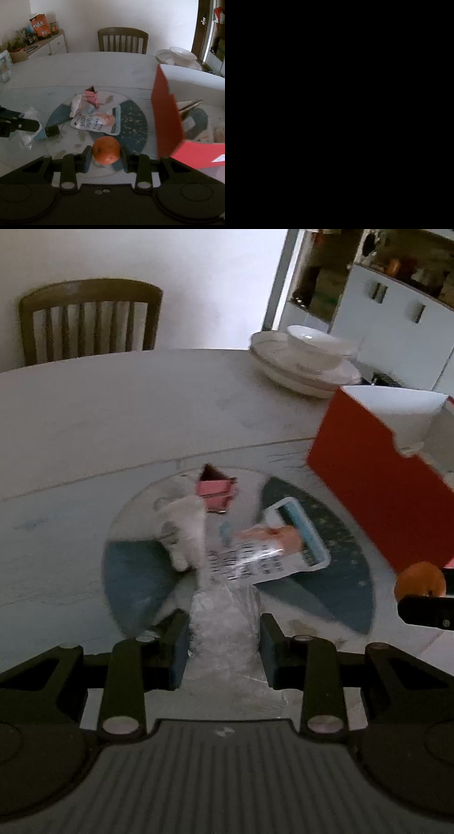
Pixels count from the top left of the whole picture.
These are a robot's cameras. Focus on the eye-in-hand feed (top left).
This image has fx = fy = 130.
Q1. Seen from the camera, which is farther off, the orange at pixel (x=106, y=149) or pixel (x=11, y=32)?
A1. pixel (x=11, y=32)

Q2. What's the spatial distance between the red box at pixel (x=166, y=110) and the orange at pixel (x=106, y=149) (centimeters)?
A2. approx. 13.7 centimeters

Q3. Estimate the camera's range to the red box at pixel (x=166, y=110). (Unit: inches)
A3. approx. 8.5 inches

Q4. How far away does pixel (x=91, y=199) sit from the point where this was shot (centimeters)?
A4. approx. 4.4 centimeters

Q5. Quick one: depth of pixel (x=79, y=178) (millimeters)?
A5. approx. 206 millimeters

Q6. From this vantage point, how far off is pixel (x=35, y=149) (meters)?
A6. approx. 0.245 meters

